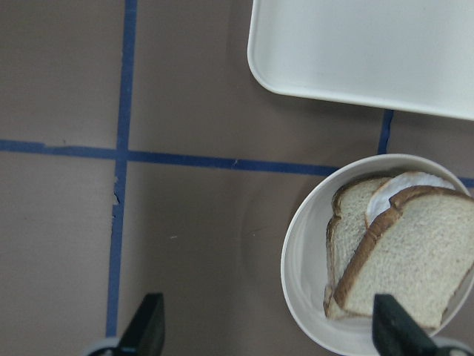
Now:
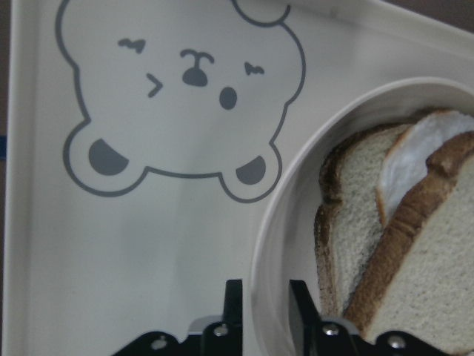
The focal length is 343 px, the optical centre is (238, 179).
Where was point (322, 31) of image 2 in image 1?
out of view
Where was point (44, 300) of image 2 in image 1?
out of view
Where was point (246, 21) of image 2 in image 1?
out of view
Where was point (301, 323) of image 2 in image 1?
on the gripper
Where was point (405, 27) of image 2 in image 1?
out of view
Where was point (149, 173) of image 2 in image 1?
out of view
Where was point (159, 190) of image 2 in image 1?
out of view
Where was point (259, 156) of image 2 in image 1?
out of view
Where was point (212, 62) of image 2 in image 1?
out of view
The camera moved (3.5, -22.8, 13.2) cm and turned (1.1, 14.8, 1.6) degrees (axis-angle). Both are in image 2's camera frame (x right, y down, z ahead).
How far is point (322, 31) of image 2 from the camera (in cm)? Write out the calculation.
In image 1: out of view, so can't triangulate
Depth ~ 18.8 cm
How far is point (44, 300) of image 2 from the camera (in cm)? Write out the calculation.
In image 1: out of view, so can't triangulate
Depth ~ 15.5 cm
